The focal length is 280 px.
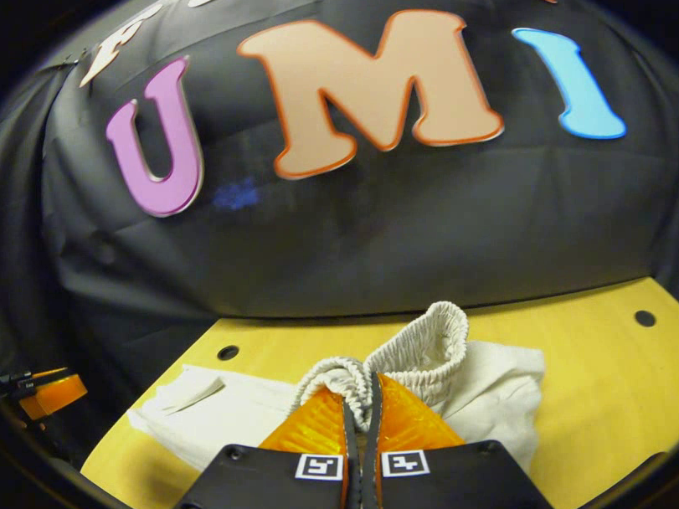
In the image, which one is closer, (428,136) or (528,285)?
(428,136)

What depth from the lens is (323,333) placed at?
48.2 cm

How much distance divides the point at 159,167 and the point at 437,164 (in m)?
0.469

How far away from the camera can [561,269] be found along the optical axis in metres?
0.347

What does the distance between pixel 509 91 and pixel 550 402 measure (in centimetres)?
45.1

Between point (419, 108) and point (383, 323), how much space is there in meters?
0.401

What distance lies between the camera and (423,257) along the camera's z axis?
39.0 centimetres

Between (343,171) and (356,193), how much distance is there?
40mm

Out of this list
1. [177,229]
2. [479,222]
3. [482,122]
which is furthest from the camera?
[177,229]

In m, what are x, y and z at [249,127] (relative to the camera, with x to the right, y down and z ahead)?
(-0.131, -0.205, 0.326)

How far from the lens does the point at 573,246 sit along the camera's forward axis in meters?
0.318

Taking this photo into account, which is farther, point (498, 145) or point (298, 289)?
point (298, 289)

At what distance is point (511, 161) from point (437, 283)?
0.244 metres

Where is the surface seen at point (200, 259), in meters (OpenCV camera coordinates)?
(-0.282, 0.008, 0.490)

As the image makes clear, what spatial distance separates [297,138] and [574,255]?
49.0cm

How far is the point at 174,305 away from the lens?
1.964ft

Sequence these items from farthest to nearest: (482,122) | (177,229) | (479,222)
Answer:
(177,229)
(479,222)
(482,122)

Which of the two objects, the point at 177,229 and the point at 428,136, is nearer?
the point at 428,136

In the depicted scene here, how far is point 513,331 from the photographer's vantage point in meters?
0.354

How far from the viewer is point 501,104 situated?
0.238 m

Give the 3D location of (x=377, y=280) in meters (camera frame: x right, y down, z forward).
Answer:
(0.061, 0.047, 0.432)

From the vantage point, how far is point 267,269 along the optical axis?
0.467 m

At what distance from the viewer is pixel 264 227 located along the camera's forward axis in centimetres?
41.8
